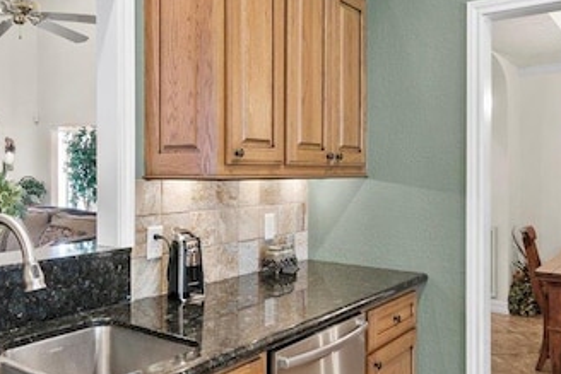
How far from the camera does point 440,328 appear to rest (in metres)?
2.70

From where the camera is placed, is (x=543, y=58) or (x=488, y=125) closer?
(x=488, y=125)

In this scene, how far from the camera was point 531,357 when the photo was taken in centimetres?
454

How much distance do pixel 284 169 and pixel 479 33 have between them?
3.66 feet

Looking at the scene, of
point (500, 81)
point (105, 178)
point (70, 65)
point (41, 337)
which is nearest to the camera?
point (41, 337)

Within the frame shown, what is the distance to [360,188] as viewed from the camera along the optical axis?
294 centimetres

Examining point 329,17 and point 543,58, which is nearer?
point 329,17

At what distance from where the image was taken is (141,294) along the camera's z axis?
2127 mm

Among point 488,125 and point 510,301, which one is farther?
point 510,301

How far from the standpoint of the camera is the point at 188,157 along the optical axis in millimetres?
2011

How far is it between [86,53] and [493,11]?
699cm

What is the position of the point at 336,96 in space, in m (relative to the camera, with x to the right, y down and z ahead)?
(0.26, -0.43, 2.63)

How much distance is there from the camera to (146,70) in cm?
212

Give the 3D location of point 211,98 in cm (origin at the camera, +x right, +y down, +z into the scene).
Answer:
(-25, -32, 196)

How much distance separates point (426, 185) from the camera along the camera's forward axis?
2722mm

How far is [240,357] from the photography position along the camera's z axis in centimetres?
160

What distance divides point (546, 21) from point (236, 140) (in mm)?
3436

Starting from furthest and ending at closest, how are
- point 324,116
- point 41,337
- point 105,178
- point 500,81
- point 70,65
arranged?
point 70,65 > point 500,81 > point 324,116 > point 105,178 > point 41,337

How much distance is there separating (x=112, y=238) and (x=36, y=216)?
13.2 ft

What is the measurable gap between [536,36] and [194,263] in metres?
4.07

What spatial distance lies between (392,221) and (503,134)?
360cm

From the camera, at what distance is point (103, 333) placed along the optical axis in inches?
71.5

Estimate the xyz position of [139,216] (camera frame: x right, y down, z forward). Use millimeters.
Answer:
(-557, 114, 2137)
